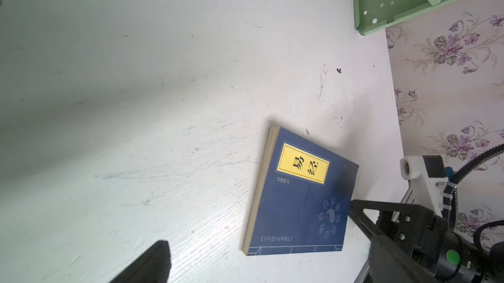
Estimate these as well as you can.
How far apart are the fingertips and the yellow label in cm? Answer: Right now, the yellow label is 16.6 cm from the gripper tips.
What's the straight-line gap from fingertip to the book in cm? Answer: Distance from the claw tips to the book is estimated at 17.4 cm.
